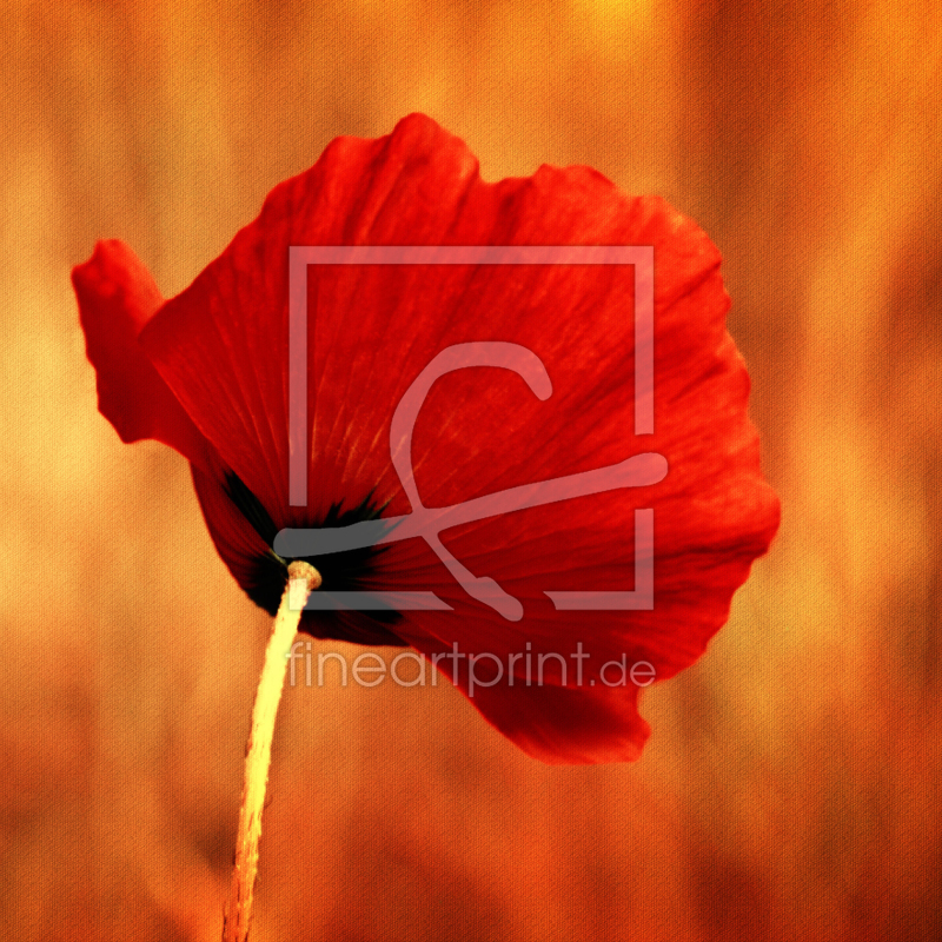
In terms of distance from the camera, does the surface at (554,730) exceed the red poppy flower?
yes
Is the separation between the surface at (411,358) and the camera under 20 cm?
yes
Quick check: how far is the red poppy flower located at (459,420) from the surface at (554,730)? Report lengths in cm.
4.6 cm
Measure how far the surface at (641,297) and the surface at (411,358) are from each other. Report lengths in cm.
2.3 cm
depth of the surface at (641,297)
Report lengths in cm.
13.5 cm
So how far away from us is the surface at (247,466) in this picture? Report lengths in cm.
14.5 cm
